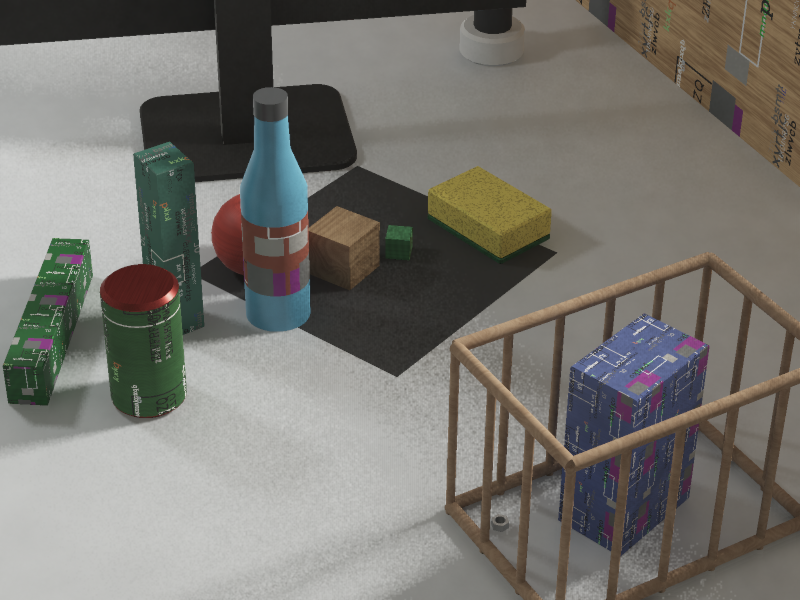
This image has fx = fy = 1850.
How much is the distance from the monitor at (238, 65) to the cube at (398, 242)?

approx 0.27 m

Between the monitor at (238, 65) and the box at (48, 322), what's closest to the camera?

That's the box.

If I'm looking through this camera, how far away is the point at (223, 175)?

Around 1.91 m.

